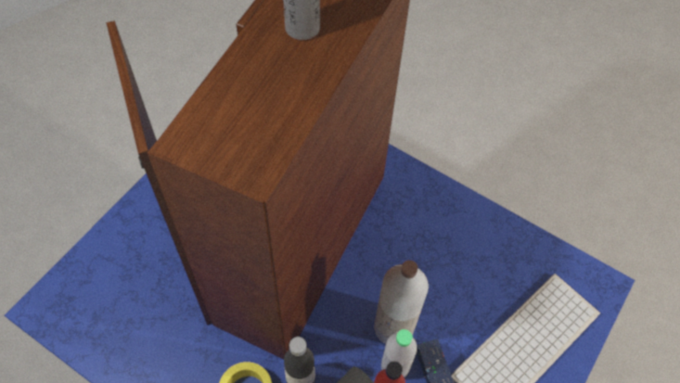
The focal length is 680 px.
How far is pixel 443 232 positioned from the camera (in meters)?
1.640

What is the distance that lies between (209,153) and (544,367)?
3.011 ft

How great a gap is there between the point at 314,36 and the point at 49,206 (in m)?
1.911

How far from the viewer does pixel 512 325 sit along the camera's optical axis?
150.5 cm

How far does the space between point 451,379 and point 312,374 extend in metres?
0.295

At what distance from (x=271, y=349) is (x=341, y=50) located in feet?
2.294

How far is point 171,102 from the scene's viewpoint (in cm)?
288.0

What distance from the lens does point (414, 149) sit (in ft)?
9.142

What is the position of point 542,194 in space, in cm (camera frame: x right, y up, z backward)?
(79.9, -1.1, -269.1)

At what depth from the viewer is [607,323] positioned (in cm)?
153.1

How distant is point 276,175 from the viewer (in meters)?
0.916

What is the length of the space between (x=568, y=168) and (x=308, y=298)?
1694 millimetres

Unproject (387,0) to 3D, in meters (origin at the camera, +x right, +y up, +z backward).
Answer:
(0.076, 0.306, -1.094)

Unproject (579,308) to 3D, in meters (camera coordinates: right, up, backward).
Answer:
(0.538, -0.262, -1.529)

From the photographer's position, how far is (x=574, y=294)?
1.546 meters

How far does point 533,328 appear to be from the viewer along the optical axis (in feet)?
4.926

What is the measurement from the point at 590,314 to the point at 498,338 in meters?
0.219

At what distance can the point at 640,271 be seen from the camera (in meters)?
2.527
